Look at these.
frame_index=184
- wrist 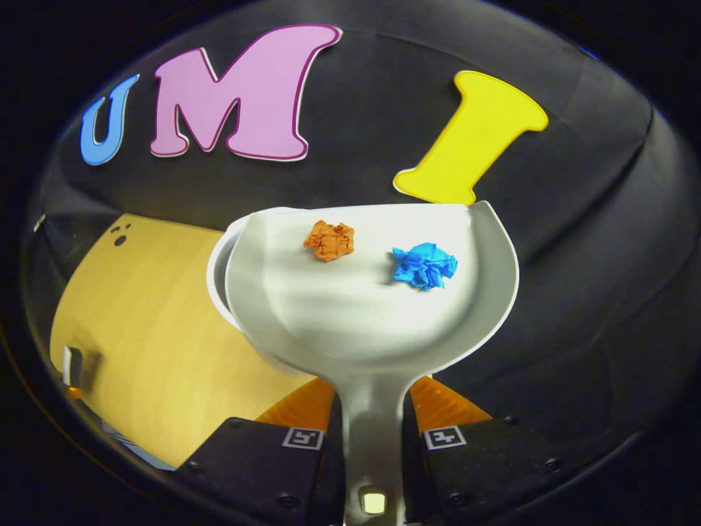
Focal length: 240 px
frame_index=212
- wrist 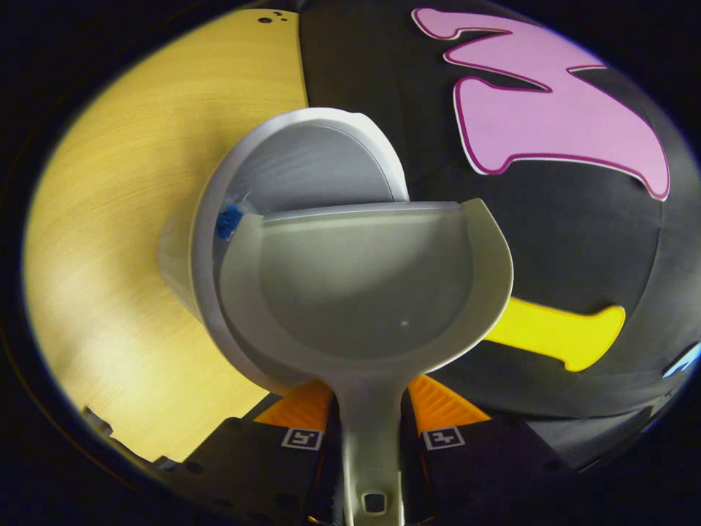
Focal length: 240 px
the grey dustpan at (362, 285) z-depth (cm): 17.4
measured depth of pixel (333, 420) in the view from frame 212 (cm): 8.4
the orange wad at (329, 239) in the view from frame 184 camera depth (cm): 17.3
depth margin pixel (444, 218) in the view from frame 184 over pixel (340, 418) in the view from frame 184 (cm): 9.4
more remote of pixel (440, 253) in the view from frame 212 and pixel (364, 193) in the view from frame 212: pixel (364, 193) in the view from frame 212
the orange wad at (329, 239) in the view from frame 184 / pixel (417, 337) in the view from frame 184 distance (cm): 10.0
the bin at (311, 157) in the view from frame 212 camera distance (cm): 18.7
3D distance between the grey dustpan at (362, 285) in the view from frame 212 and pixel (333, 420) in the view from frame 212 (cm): 11.1
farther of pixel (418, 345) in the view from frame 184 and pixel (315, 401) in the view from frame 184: pixel (418, 345) in the view from frame 184
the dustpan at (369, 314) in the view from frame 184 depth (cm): 15.0
